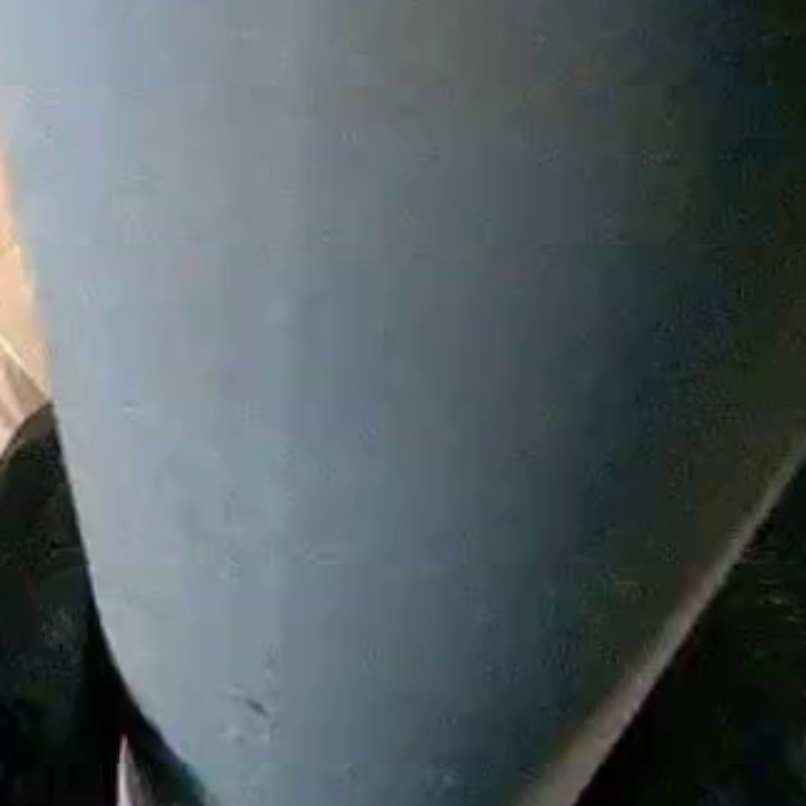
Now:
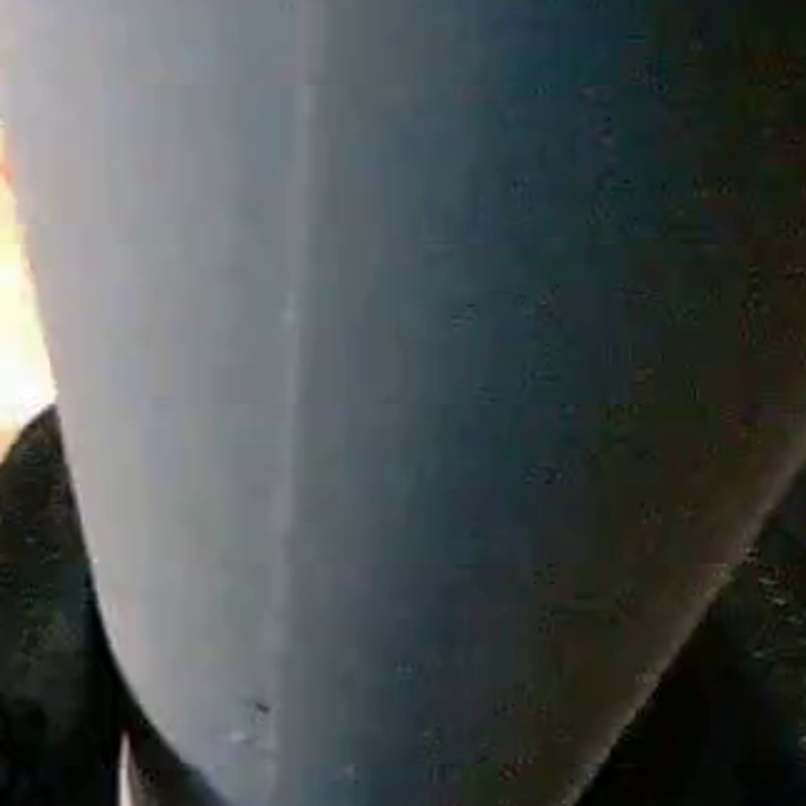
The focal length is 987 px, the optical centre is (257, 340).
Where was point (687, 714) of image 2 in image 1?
on the gripper
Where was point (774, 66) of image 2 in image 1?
on the gripper
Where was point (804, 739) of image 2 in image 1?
on the gripper
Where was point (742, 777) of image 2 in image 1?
on the gripper
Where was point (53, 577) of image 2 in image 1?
on the gripper
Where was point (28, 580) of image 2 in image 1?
on the gripper
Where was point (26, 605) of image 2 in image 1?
on the gripper
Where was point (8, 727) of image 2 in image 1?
on the gripper
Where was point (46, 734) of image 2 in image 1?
on the gripper
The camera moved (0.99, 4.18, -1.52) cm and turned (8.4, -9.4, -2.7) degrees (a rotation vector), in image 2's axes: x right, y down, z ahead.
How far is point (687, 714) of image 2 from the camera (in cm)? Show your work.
Match in image 1: it moves with the camera, so can't triangulate
Depth ≈ 7.7 cm
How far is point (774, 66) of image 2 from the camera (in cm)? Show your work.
Match in image 1: it moves with the camera, so can't triangulate
Depth ≈ 3.8 cm
